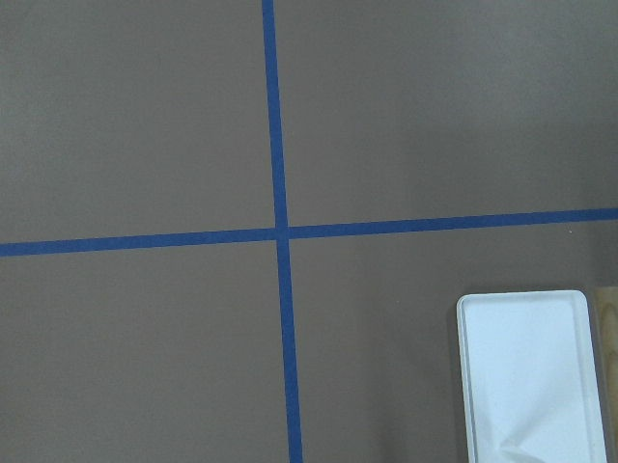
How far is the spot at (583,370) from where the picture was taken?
That's 357 millimetres.
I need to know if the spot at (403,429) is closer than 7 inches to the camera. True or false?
False.
